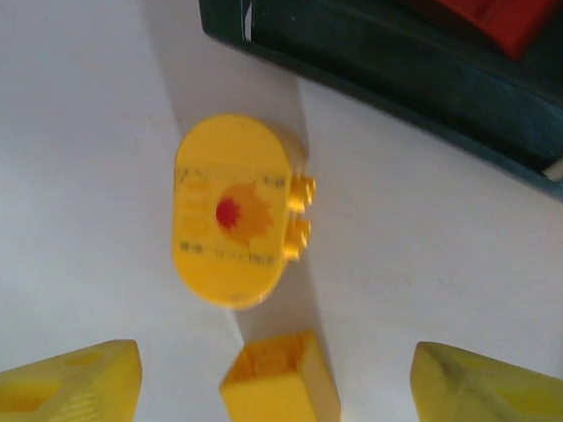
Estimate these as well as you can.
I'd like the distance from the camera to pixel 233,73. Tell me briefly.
Around 14.8 cm.
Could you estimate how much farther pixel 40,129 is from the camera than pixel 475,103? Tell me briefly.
Roughly 7.2 cm.
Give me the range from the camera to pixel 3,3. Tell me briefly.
It's 16.4 cm away.
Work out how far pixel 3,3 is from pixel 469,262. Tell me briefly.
About 21.5 cm.
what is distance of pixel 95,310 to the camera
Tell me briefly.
It's roughly 18.1 cm from the lens.
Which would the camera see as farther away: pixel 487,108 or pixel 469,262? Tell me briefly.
Pixel 469,262 is farther.
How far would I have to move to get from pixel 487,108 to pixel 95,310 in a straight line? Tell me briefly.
Estimated: 17.7 cm.
